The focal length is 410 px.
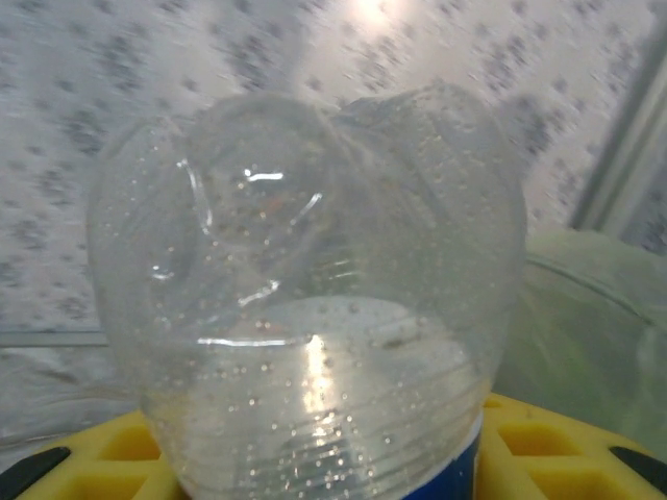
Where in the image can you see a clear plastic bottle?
[313, 292]

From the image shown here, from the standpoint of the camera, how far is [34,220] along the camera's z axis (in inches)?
18.50

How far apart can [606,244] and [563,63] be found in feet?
0.68

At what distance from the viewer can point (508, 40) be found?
35.6 cm

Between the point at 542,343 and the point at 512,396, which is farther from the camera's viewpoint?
the point at 512,396

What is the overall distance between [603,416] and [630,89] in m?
0.30

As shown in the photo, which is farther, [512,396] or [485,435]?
[512,396]

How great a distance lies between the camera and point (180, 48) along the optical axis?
1.170ft

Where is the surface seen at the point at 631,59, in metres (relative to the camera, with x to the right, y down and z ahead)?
(0.270, -0.174, 0.368)

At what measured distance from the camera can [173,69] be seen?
0.37 meters

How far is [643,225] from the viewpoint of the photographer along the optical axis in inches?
16.17

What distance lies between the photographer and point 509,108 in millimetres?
396

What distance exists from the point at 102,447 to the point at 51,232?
20.44 inches

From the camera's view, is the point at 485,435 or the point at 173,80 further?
the point at 173,80

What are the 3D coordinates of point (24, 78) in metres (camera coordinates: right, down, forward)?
(-0.285, -0.158, 0.370)

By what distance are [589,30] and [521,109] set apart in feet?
0.26

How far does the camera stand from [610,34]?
1.164 ft

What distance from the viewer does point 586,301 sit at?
261 mm
